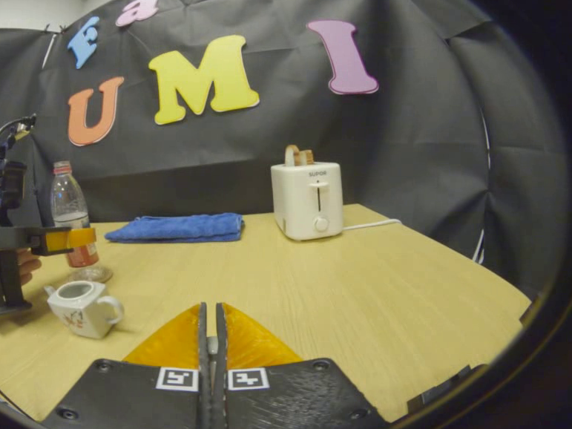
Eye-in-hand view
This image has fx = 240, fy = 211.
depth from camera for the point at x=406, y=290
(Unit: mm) 272 millimeters
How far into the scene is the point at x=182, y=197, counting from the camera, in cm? 69.9 centimeters
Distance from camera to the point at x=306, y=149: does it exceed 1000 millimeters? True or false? false
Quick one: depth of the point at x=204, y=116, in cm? 65.3 centimeters
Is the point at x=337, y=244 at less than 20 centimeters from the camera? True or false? false
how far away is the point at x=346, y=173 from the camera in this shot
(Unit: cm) 68.4 centimeters
